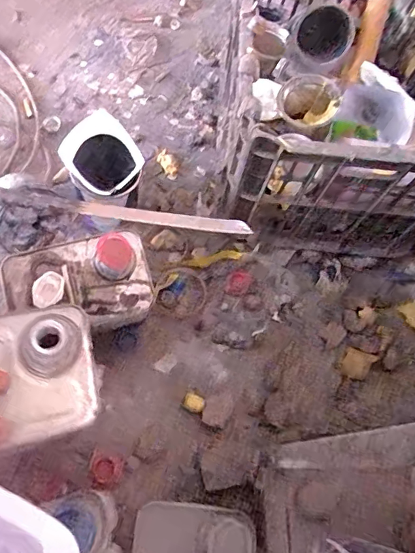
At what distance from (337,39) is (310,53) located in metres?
0.046

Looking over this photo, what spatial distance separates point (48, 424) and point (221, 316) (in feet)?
1.305

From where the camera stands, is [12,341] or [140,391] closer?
[12,341]

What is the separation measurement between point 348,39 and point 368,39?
198 millimetres

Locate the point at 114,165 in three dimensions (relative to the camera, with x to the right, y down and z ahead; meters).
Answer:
(-0.138, -0.164, 0.643)

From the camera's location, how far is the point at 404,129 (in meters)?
0.730

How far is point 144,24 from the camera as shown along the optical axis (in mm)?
933

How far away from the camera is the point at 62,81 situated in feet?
2.844

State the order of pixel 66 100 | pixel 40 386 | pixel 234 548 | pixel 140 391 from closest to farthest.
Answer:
pixel 40 386 → pixel 234 548 → pixel 140 391 → pixel 66 100

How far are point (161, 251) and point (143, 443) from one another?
286 mm

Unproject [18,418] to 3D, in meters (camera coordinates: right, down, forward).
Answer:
(-0.153, 0.112, 0.368)

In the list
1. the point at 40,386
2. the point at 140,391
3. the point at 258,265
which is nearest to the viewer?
the point at 40,386

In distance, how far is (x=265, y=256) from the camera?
30.18 inches

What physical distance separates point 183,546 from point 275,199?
1.397 ft

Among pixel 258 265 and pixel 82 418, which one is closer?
pixel 82 418

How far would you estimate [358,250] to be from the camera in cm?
75.4

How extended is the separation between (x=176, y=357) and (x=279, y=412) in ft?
0.540

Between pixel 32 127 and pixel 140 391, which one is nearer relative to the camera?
pixel 140 391

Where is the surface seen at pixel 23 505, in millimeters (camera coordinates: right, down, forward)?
(-140, 169, 352)

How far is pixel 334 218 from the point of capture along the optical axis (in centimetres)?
69.9

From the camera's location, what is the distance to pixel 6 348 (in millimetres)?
383

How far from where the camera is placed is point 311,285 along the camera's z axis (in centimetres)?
76.6

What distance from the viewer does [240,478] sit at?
637 mm
